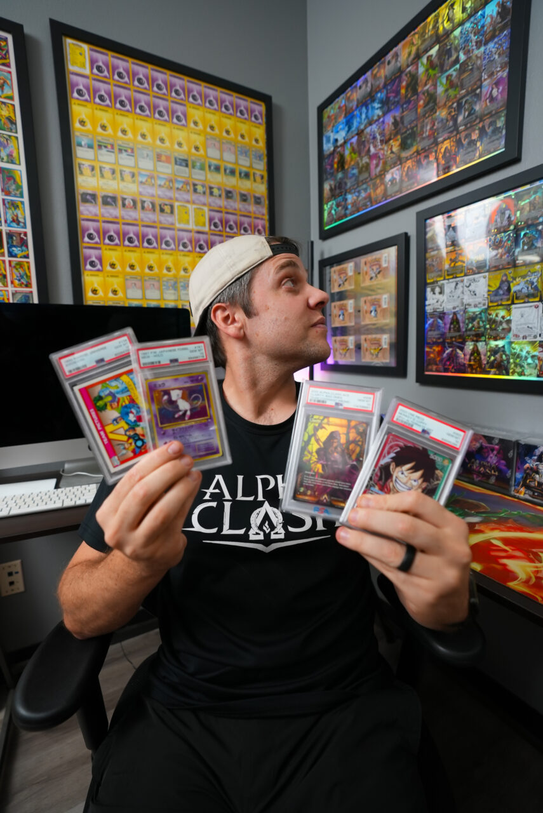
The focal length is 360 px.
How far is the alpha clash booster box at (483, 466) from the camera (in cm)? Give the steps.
Edges: (461, 464), (512, 478)
Actual size ~ 13.7 cm
Size in the image = sqrt((512 - 461)**2 + (478 - 464)**2) = 53 px
Depth = focal length * actual size / size in the image = 360 * 13.7 / 53 = 93.1 cm
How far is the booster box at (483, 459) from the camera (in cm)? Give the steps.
Edges: (461, 464), (512, 478)
Actual size ~ 13.7 cm
Size in the image = sqrt((512 - 461)**2 + (478 - 464)**2) = 53 px
Depth = focal length * actual size / size in the image = 360 * 13.7 / 53 = 93.1 cm
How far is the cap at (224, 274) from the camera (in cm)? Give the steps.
Edges: (190, 309), (265, 236)
Actual size ~ 18.5 cm
Size in the image = sqrt((265 - 190)**2 + (309 - 236)**2) = 105 px
Depth = focal length * actual size / size in the image = 360 * 18.5 / 105 = 63.4 cm
